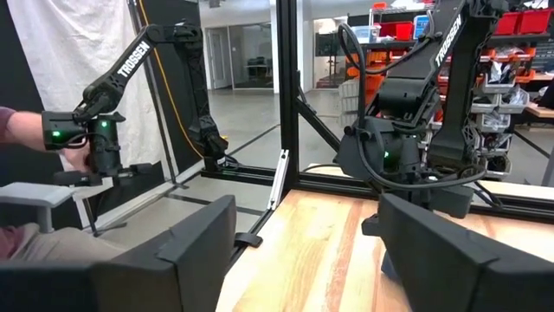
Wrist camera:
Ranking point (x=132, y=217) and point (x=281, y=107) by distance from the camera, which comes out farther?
point (x=132, y=217)

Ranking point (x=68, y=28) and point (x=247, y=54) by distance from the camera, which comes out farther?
point (x=247, y=54)

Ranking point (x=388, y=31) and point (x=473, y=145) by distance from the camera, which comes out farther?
point (x=388, y=31)

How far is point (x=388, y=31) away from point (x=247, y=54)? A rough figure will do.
3.4 m

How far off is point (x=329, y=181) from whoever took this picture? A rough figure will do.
0.7 m

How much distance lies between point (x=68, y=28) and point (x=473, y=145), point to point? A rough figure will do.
2.2 m

